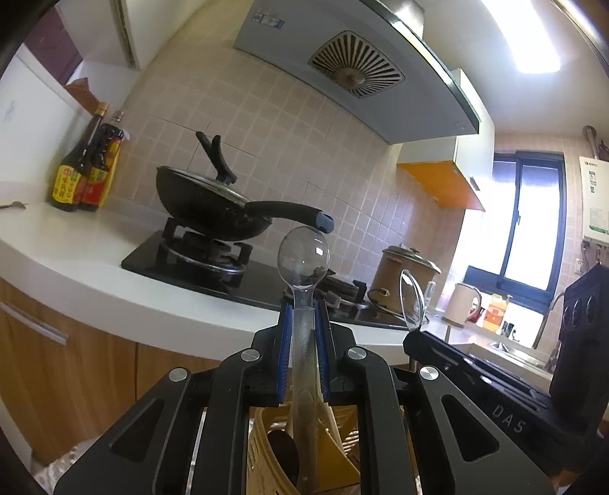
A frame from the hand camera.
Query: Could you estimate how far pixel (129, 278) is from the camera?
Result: The camera is 240 millimeters from pixel (129, 278).
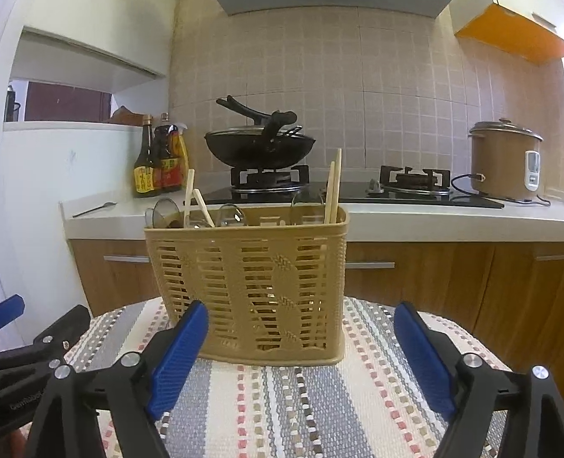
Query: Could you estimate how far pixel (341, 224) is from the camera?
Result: The camera is 197 millimeters from pixel (341, 224).
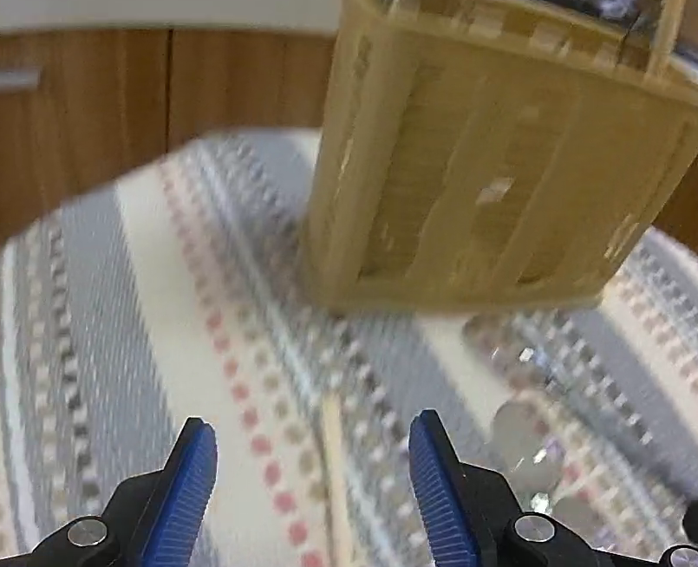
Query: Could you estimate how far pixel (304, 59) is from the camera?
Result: The camera is 397 millimeters from pixel (304, 59).
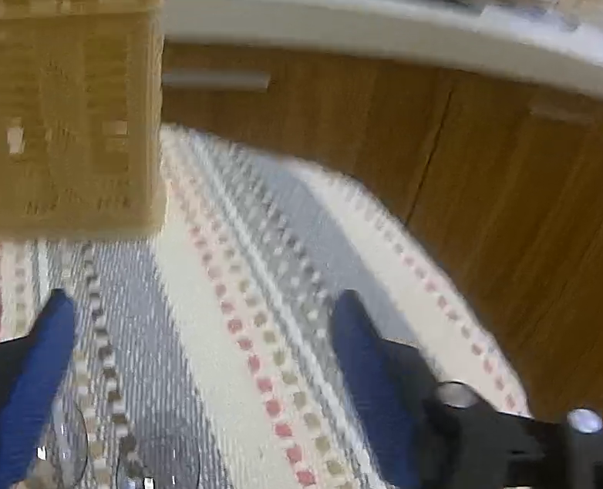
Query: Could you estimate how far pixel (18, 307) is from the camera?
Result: The camera is 225 millimeters from pixel (18, 307).
